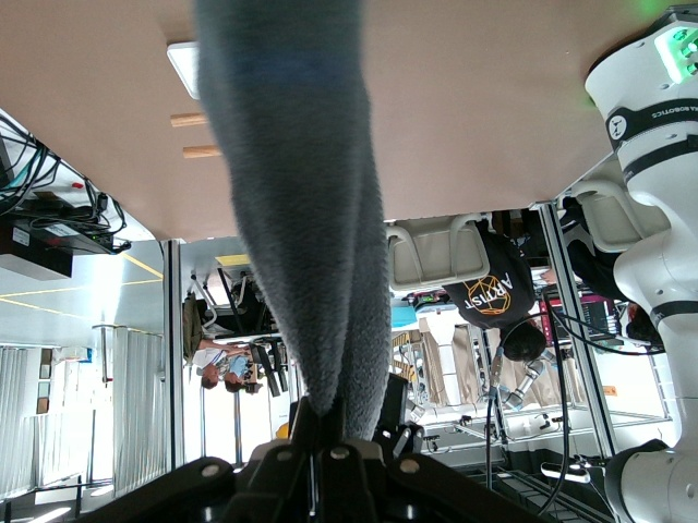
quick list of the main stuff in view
grey cloth, brown tabletop, wooden pieces, white robot arm, grey bins, cables, people
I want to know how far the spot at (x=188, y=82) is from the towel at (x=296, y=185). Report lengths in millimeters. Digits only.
555
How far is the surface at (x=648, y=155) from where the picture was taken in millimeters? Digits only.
597
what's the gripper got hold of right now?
It's holding a piece of grey fabric.
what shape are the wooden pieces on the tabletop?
They look like straight, narrow bars.
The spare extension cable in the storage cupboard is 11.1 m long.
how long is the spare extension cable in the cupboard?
The spare extension cable is 11.1 m long.
